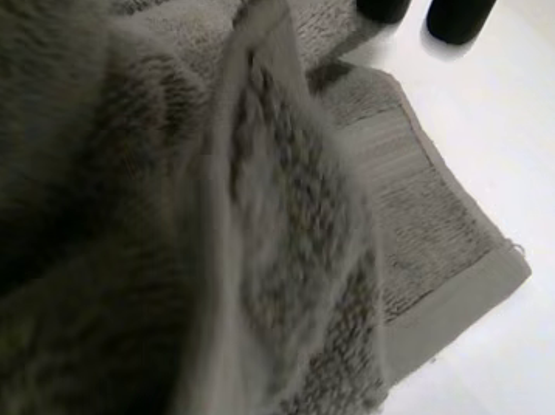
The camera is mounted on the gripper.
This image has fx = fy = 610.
Check whether the distance from the camera to the point at [436, 361] is below 0.54 m. Answer: yes
The point at [473, 408] or the point at [428, 251]: which one is nearer the camera? Answer: the point at [473, 408]
Range to the point at [489, 163]? I need it in metres. Answer: 0.378 m
